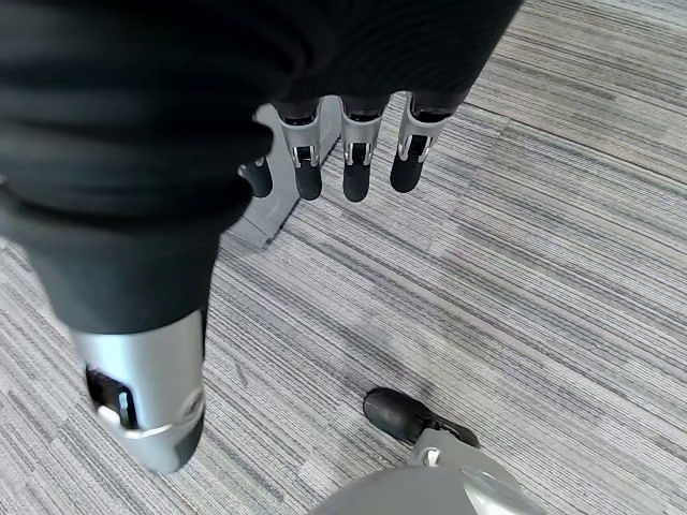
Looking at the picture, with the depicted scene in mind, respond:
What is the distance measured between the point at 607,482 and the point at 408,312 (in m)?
0.38

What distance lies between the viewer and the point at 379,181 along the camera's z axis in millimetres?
661

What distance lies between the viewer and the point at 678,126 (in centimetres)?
58.6

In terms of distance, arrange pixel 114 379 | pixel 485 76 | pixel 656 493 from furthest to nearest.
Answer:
pixel 485 76, pixel 656 493, pixel 114 379

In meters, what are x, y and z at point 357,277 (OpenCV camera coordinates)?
(0.059, 0.006, 0.625)

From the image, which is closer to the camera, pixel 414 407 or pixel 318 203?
pixel 414 407

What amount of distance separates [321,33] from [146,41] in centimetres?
3.5

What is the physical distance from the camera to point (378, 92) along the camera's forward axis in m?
0.09

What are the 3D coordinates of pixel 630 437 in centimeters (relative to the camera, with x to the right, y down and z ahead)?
(46.3, 24.8, 50.9)

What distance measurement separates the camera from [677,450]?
1.617 feet

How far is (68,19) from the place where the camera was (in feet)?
0.12

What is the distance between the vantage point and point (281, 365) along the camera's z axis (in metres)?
0.62

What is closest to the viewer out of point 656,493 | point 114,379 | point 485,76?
point 114,379

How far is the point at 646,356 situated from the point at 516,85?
53.4 centimetres

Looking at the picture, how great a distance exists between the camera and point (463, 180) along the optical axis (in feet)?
2.08

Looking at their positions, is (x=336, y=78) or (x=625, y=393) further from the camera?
(x=625, y=393)

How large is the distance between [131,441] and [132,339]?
0.03m

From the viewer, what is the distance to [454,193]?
2.070ft

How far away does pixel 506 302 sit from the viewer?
22.82 inches

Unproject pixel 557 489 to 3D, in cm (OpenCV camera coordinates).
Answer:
(35.2, 32.8, 51.3)

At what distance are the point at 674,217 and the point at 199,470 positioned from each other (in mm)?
933

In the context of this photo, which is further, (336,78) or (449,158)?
(449,158)

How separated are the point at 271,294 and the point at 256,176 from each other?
1.671ft
